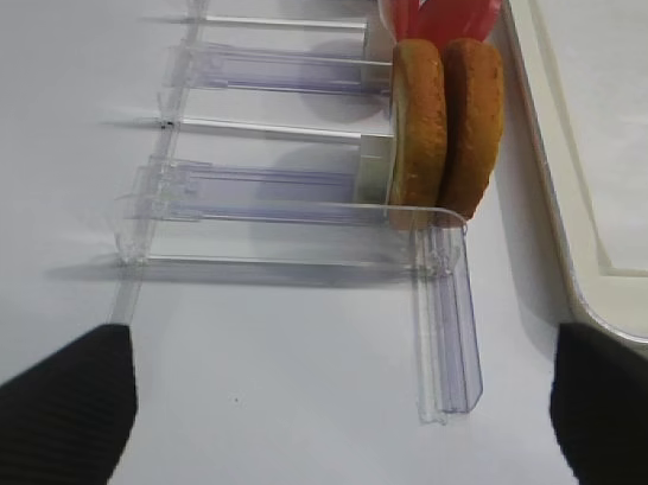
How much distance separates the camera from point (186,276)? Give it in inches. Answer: 12.4 in.
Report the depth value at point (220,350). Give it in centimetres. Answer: 29.3 cm.
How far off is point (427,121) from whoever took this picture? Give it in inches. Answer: 10.4 in.
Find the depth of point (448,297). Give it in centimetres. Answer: 31.4 cm.
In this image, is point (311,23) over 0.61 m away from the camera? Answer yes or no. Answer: No.
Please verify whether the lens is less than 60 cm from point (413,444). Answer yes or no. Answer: Yes.
